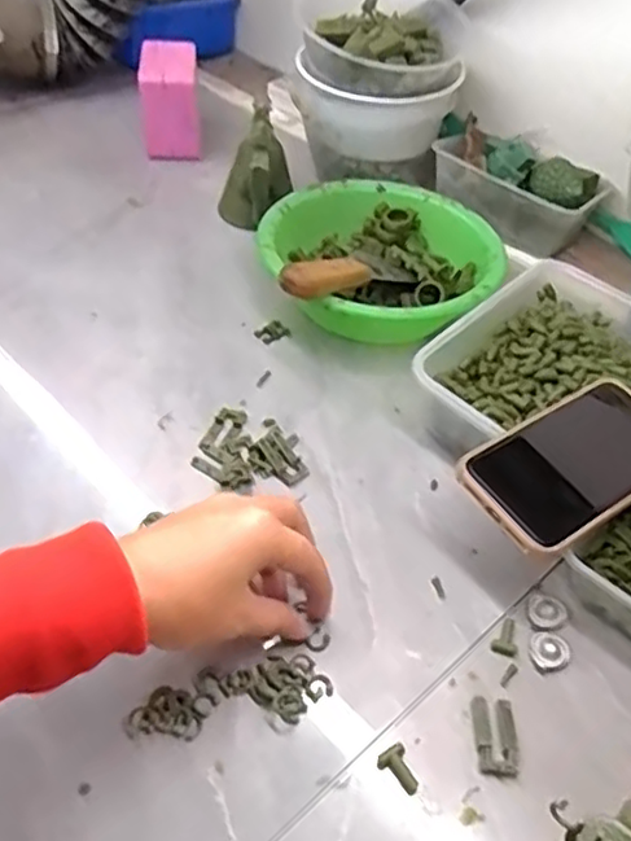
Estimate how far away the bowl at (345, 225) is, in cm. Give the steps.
Edges: (262, 262), (508, 262)
True size ~ 21.1 cm
Apparent size = 508 - 262 = 246 px
Focal length ~ 760 px
Distance = focal length * true size / apparent size = 760 * 21.1 / 246 = 65.2 cm
